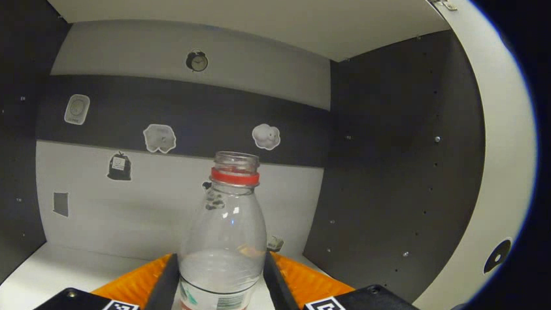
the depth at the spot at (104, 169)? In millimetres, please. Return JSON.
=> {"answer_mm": 240}
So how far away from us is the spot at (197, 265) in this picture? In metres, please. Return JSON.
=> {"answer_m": 0.114}
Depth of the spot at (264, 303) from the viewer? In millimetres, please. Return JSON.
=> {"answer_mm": 242}
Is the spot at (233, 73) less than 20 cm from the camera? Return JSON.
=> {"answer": false}
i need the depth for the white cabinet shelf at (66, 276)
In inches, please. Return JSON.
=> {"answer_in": 5.3}
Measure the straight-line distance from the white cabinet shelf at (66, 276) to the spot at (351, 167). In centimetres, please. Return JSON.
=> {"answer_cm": 48.6}
